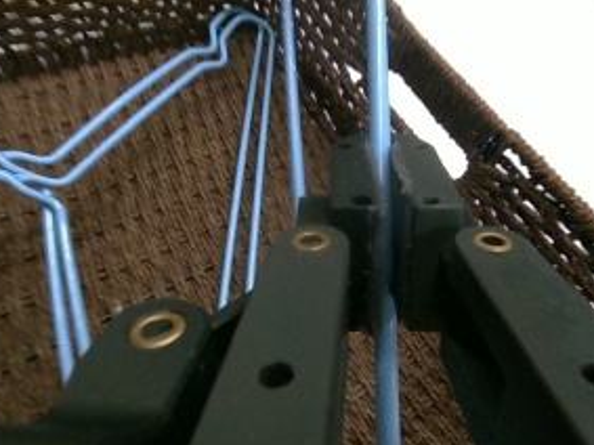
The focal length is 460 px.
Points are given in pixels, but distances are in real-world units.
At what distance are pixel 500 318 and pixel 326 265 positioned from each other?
0.090 feet

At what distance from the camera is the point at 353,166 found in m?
0.103

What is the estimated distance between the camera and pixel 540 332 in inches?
2.20

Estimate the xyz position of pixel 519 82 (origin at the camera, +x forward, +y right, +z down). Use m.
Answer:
(0.434, 0.224, -0.141)

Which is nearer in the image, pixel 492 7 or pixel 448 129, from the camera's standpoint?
pixel 448 129

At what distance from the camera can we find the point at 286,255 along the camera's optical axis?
7.7 cm

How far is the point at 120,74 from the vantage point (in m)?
0.320

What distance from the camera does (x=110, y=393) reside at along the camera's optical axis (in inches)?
2.20

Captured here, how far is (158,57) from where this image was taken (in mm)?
334

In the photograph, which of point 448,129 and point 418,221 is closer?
point 418,221

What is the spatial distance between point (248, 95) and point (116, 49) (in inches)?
3.81

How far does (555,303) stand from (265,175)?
254 mm

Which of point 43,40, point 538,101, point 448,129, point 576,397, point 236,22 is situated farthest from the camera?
point 538,101

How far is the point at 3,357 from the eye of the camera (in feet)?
0.733

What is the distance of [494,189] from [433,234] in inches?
6.63

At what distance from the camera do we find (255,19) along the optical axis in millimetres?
357

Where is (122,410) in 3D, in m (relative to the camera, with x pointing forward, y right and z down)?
(0.053, -0.019, 0.021)

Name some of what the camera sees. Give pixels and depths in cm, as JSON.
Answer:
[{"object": "basket floor", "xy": [154, 215], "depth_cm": 27.5}]
